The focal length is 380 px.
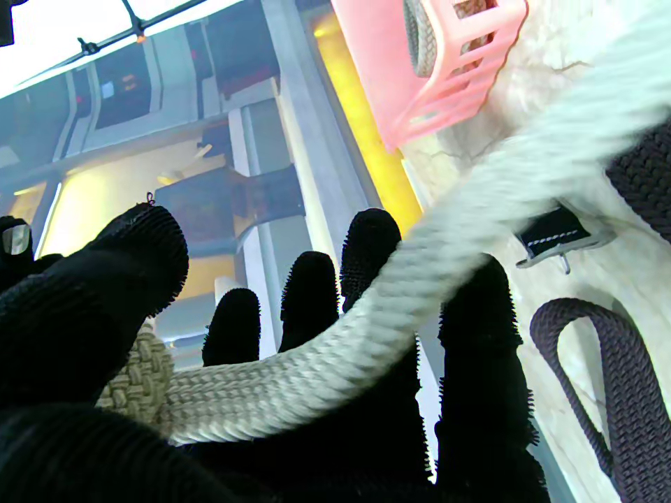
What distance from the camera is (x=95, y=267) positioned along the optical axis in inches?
2.54

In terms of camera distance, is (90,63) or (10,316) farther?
(90,63)

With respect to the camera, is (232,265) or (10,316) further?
(232,265)

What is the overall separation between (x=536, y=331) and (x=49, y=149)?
953 mm

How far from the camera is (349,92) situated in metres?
0.742

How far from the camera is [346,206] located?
59.2 centimetres

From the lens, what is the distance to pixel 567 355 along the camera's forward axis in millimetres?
312

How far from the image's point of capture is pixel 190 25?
918 millimetres

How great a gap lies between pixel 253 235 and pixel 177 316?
0.528 ft

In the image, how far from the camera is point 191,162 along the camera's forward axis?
68.4 cm

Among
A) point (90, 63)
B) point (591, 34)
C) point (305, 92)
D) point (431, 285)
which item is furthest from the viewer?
point (90, 63)

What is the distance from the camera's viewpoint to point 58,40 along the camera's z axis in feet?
2.915

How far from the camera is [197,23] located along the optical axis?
3.020 ft

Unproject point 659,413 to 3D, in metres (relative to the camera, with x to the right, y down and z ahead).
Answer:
(0.174, 0.088, 0.221)

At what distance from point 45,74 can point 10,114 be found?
144 mm

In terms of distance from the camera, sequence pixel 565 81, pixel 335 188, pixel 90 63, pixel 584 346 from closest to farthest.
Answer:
1. pixel 565 81
2. pixel 584 346
3. pixel 335 188
4. pixel 90 63

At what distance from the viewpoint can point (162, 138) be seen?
2.418 feet

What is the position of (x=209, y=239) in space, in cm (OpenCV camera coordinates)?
(-19.6, -1.9, 57.5)

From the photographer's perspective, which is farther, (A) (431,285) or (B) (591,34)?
(B) (591,34)

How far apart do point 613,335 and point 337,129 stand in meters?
0.550

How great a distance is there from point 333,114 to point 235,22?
41.5cm

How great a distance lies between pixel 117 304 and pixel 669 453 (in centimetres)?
28.7

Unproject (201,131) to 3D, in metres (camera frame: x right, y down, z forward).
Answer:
(-0.263, -0.234, 0.732)
